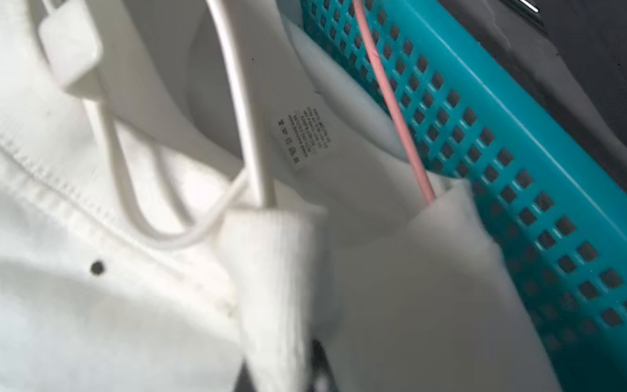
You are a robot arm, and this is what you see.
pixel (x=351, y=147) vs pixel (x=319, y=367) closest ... Pixel (x=319, y=367).
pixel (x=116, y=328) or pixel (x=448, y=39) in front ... Pixel (x=116, y=328).
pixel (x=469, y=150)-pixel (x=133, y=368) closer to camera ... Pixel (x=133, y=368).
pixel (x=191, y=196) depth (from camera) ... 11.3 cm.
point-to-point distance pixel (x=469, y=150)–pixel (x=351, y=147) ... 5.3 cm.
